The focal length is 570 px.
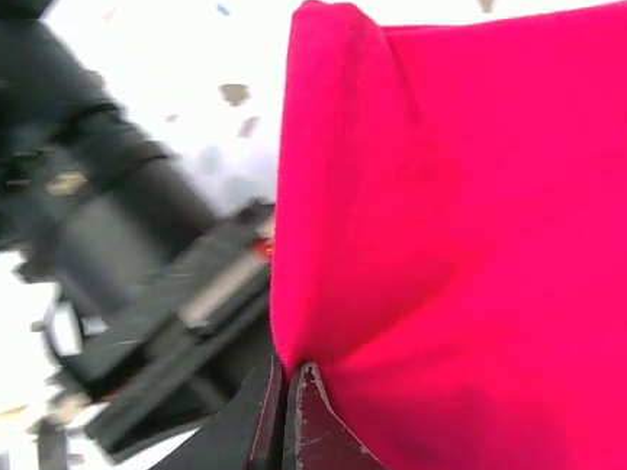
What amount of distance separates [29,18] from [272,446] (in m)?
0.17

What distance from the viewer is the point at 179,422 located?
17.7 cm

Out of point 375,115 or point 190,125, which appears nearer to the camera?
point 375,115

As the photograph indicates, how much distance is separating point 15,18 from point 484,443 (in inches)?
7.97

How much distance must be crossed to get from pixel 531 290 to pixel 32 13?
0.19 meters

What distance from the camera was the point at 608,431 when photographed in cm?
16.5

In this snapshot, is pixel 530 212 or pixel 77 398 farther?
pixel 530 212

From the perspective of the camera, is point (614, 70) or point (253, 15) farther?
point (253, 15)

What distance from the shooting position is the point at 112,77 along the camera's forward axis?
1.048ft

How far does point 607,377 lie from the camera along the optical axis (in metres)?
0.17

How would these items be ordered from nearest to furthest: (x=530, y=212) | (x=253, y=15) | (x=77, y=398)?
(x=77, y=398) → (x=530, y=212) → (x=253, y=15)

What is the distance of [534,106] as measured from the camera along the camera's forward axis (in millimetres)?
187

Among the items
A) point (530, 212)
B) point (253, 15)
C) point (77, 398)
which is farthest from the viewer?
point (253, 15)

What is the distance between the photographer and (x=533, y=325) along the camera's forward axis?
176 millimetres

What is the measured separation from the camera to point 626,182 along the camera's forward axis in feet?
0.58

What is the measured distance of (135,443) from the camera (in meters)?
0.17

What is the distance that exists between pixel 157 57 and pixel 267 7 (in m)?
0.07

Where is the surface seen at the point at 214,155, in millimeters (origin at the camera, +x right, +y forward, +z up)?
(-48, 279, 38)

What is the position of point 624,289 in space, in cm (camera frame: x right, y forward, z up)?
(9.6, 17.2, -1.7)

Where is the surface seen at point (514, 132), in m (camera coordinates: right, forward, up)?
(0.066, 0.188, 0.033)

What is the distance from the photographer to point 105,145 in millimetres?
180

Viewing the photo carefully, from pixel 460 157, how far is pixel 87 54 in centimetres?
24.0

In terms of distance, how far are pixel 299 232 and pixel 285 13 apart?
0.497 ft
